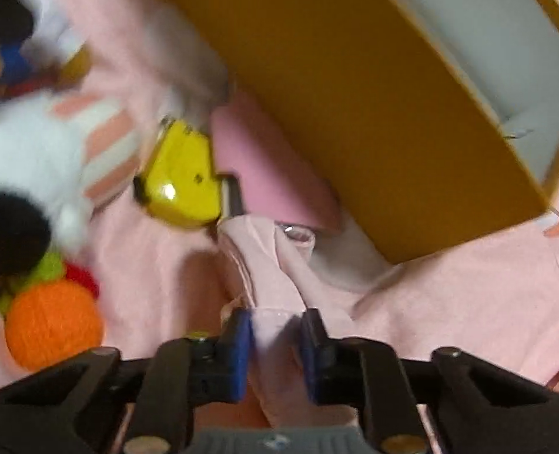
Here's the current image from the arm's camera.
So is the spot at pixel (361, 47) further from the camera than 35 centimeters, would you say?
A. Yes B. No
B.
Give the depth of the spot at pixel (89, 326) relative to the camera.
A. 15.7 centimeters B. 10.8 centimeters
A.
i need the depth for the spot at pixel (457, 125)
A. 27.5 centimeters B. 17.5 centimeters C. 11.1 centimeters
B.
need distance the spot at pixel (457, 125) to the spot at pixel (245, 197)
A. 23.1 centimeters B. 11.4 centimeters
B.
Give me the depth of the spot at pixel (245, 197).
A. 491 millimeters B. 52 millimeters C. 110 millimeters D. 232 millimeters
D.
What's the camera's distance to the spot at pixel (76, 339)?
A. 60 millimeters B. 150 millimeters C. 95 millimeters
B.
